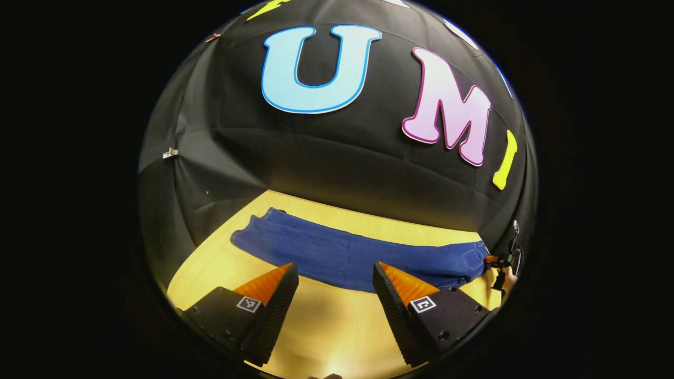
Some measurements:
point 371,192 depth estimate - 20.9 in.
sensor-to-point 298,312 distance - 9.9 in.
depth of point 302,98 - 13.9 in.
deeper of point 368,117 and point 349,223 - Point 349,223.
viewer distance to point 429,139 - 15.1 in.
viewer distance to point 458,123 - 13.3 in.
